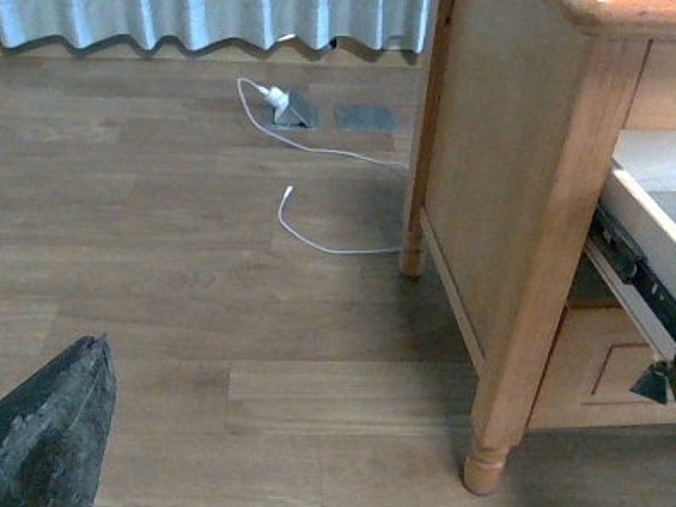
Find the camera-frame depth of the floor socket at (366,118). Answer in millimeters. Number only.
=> 1416
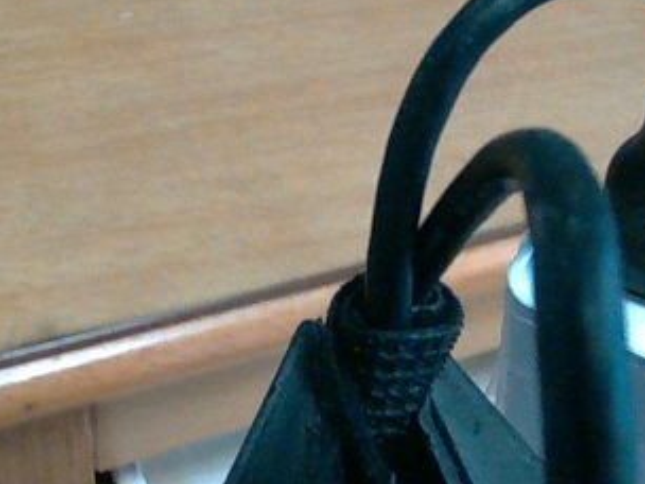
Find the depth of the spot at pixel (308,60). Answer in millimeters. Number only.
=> 371
